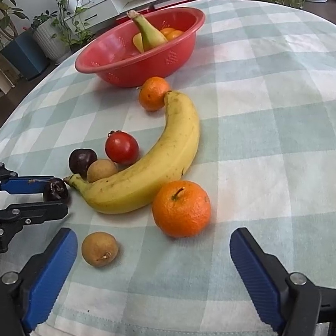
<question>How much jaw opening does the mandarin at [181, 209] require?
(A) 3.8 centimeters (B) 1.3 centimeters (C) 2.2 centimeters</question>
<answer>A</answer>
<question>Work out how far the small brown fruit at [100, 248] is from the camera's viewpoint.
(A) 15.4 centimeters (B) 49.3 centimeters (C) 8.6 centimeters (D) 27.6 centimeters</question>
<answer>A</answer>
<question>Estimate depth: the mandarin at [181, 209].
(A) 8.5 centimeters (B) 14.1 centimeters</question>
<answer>B</answer>
